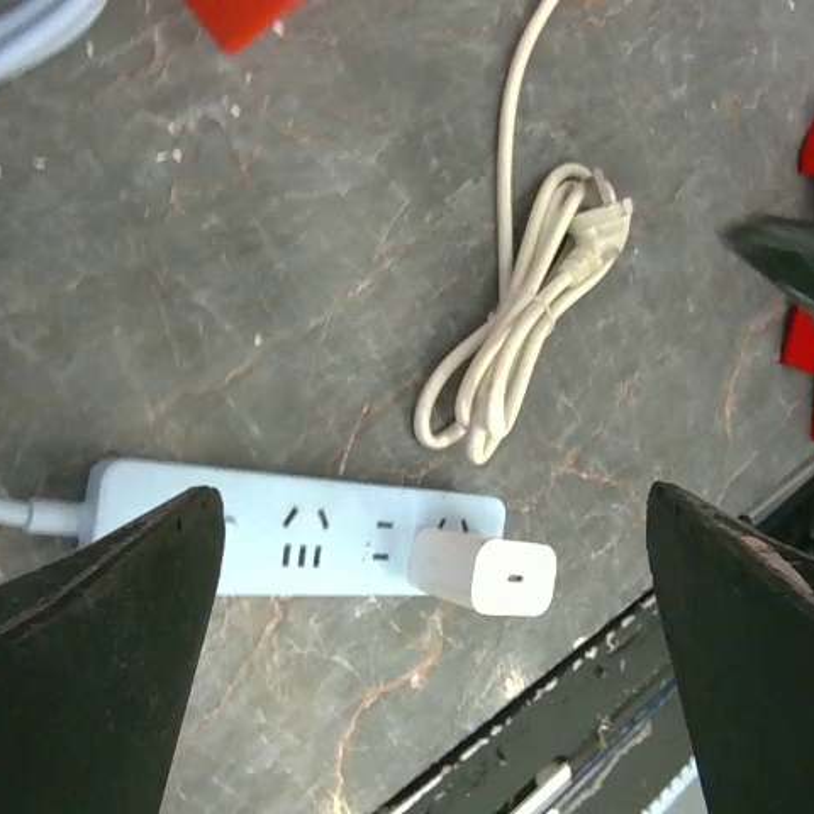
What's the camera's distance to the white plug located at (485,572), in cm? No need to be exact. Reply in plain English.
The range from the camera to the white plug located at (485,572) is 27 centimetres.

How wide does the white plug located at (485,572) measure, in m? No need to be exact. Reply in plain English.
Measured across, the white plug located at (485,572) comes to 0.03 metres.

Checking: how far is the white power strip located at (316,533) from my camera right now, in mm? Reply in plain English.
The white power strip located at (316,533) lies at roughly 276 millimetres from the camera.

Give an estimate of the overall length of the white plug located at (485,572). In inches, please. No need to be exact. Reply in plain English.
The longest visible dimension of the white plug located at (485,572) is 2 inches.

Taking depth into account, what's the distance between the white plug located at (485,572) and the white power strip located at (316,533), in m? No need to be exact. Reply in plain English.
The Euclidean distance from the white plug located at (485,572) to the white power strip located at (316,533) measures 0.07 metres.

